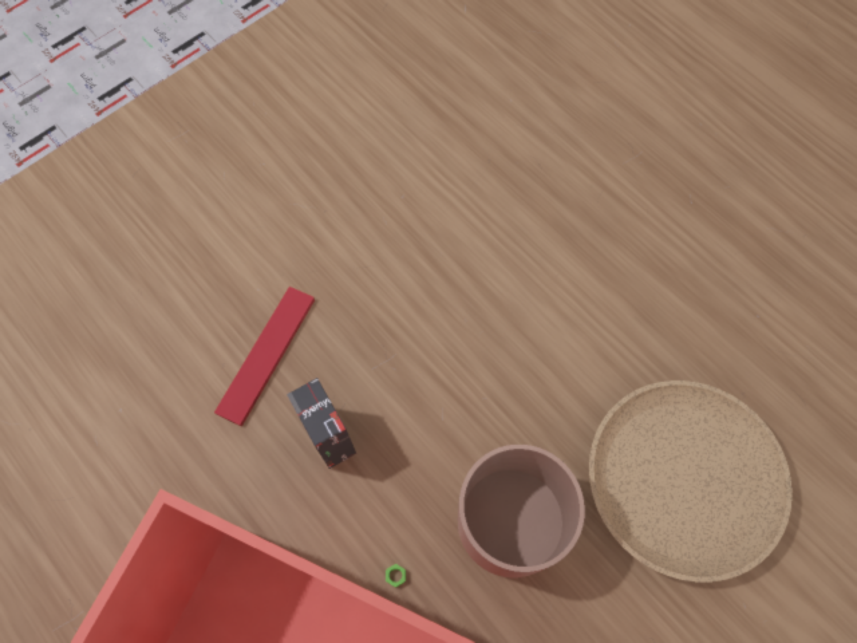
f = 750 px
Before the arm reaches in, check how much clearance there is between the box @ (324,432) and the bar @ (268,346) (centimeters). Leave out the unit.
4
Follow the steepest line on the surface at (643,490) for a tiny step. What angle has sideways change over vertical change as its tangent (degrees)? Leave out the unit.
90
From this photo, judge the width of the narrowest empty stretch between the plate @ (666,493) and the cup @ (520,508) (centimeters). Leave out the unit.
2
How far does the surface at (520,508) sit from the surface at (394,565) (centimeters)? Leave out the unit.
9
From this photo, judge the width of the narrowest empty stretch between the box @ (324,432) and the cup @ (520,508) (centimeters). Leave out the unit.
8
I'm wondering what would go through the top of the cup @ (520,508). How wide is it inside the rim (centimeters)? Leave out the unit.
7
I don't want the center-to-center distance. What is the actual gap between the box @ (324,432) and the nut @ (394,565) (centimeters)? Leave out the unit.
8
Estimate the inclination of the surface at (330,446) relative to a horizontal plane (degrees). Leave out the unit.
90
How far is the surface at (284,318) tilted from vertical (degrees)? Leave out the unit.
90
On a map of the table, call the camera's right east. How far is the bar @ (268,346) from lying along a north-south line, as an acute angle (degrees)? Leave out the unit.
26
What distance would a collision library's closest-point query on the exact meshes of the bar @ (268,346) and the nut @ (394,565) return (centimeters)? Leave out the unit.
15
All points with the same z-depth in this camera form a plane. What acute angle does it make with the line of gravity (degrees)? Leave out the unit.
68
